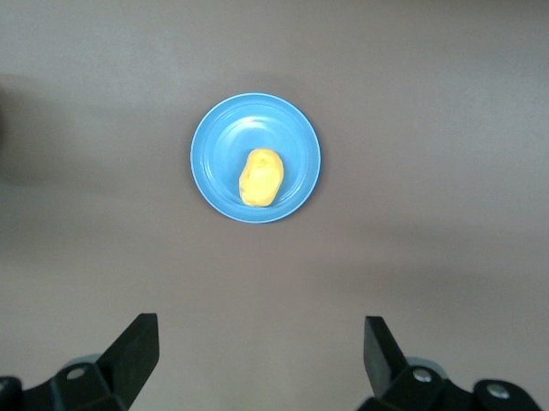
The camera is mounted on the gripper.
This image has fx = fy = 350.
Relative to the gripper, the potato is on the left.
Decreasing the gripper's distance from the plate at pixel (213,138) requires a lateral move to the left.
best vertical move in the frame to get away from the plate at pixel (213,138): down
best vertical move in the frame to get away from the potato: down
